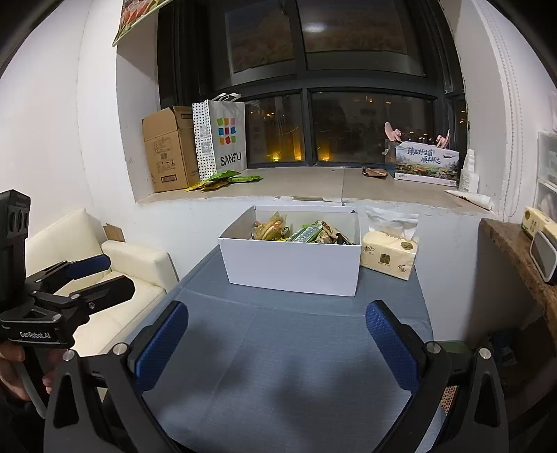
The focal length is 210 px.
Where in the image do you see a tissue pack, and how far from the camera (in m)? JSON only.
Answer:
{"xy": [388, 256], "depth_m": 0.422}

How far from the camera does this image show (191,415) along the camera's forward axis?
212 mm

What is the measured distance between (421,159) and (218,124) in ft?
2.938

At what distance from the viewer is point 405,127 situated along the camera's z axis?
2.641 ft

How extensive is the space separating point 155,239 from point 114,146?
0.517 m

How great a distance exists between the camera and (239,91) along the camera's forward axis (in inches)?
38.02

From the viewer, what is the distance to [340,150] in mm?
990

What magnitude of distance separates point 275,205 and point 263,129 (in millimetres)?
715

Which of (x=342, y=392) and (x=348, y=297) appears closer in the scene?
(x=342, y=392)

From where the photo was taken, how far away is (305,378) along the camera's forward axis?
0.870ft

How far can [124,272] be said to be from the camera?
3.362ft

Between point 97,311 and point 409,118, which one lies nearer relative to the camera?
point 97,311

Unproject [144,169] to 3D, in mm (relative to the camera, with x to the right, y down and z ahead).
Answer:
(-636, -350, 871)

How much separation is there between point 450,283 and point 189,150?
1.176 meters

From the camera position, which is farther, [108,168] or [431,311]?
[108,168]

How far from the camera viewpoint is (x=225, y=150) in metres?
0.965

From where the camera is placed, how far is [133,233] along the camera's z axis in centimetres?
97.6

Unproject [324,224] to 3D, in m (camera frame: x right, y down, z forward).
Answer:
(0.112, -0.037, 0.464)
